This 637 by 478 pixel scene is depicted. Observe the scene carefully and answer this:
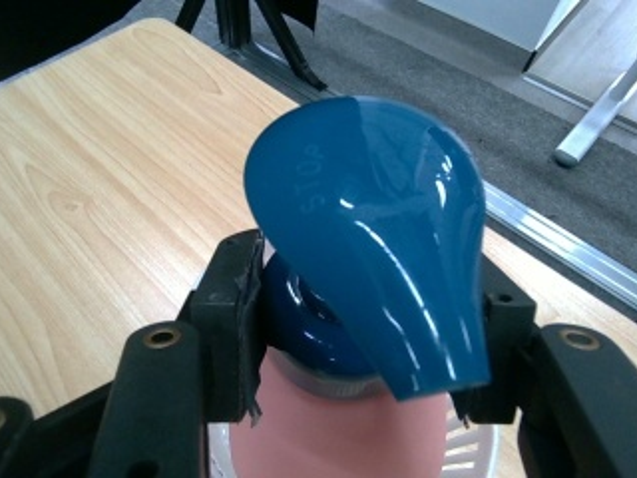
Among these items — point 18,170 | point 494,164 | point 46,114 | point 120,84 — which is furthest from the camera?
point 494,164

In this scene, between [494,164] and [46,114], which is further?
[494,164]

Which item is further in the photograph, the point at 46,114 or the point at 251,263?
the point at 46,114

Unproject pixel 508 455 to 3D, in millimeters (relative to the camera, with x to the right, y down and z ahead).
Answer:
(106, 121, 245)

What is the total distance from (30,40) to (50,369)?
1.123m

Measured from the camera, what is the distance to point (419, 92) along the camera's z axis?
131.9 cm

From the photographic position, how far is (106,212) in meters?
0.316

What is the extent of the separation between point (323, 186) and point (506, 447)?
245mm

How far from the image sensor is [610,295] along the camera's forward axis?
99.0 cm

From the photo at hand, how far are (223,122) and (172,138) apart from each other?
0.046 meters

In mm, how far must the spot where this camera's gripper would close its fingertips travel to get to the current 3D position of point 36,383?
232

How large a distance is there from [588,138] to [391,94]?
553 millimetres

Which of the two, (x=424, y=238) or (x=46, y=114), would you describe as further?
(x=46, y=114)

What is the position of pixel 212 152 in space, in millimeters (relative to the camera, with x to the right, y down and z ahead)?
(-88, -71, 353)

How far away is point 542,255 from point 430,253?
3.607 feet

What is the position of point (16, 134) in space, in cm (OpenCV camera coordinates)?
(-25.3, -8.8, 35.2)

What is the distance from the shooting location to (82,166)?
33.7 centimetres

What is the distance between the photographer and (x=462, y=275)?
6.4 cm

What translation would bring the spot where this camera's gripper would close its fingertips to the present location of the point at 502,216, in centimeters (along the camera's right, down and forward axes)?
(45.1, -6.4, 97.6)

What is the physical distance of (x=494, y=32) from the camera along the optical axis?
1385 mm

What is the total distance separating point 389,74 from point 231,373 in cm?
141.1

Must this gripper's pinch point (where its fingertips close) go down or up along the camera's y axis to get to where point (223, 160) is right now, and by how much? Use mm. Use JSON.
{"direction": "up", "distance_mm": 70}

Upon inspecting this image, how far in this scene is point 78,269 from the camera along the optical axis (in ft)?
0.949

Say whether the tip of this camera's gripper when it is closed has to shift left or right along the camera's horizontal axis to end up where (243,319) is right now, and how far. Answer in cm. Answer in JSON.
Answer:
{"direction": "left", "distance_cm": 1.8}

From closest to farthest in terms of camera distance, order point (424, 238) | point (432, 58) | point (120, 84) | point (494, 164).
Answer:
point (424, 238)
point (120, 84)
point (494, 164)
point (432, 58)

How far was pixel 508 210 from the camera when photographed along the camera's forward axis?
1100 millimetres

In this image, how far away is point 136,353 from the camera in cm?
6.4
